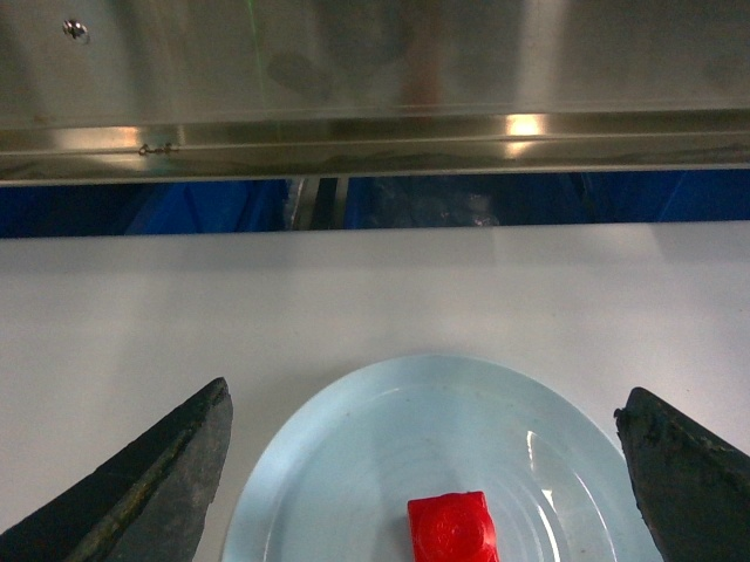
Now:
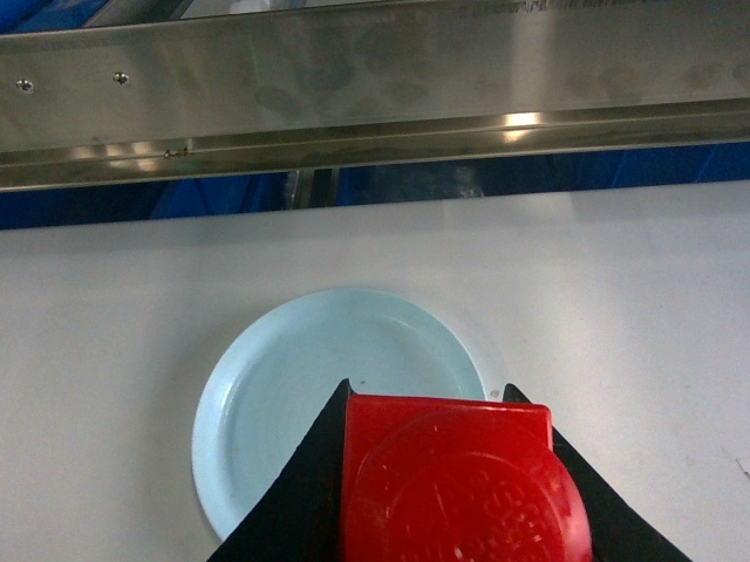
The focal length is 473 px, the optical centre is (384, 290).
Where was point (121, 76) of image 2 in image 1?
[75, 27]
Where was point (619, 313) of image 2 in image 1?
[737, 385]
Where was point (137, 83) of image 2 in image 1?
[98, 39]
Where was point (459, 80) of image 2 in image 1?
[557, 57]
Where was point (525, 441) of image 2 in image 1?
on the gripper
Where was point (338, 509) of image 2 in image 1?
on the gripper
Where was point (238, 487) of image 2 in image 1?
out of view
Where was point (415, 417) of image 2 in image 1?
on the gripper
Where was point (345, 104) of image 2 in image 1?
[392, 86]
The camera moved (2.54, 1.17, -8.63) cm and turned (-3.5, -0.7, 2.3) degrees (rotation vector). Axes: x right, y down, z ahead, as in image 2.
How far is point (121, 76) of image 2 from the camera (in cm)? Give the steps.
Same point in image 1: (75, 27)
Lens distortion: small
Corrected for the turn = (75, 27) rotated by (3.5, 0.7, -2.3) degrees = (61, 3)
Shift in y = 3 - 76 = -73 px
Pixels from centre = 3 - 290 = -287 px
Depth = (focal length × move down - pixels from centre × move ahead) / shift = (473 × 1.17 - (-287) × (-8.63)) / (-73) = (553.41 - 2476.81) / (-73) = -1923.4 / (-73) = 26.3 cm
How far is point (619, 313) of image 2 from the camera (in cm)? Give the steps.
Same point in image 1: (737, 385)
Lens distortion: small
Corrected for the turn = (737, 385) rotated by (3.5, 0.7, -2.3) degrees = (746, 342)
Shift in x = 746 - 619 = 127 px
Pixels from centre = 746 - 384 = 362 px
Depth = (focal length × move right - pixels from centre × move ahead) / shift = (473 × 2.54 - 362 × (-8.63)) / 127 = (1201.42 - (-3124.06)) / 127 = 4325.48 / 127 = 34.1 cm
